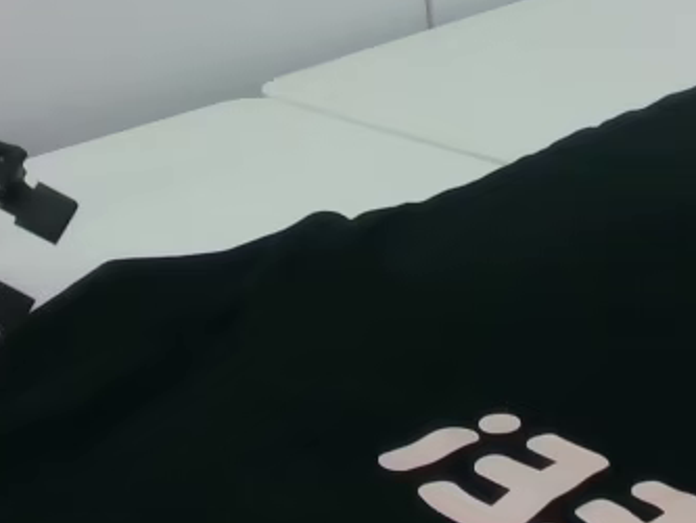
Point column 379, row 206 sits 63.2cm from the camera.
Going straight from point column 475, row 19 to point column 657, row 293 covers 53.5cm.
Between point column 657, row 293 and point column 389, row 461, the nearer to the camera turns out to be point column 389, row 461.
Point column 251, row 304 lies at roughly 52.3cm from the camera.
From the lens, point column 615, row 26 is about 90.1cm away.
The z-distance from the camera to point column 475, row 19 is 98.6cm.
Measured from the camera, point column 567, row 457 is 39.7cm away.
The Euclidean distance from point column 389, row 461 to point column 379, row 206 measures 24.2cm.
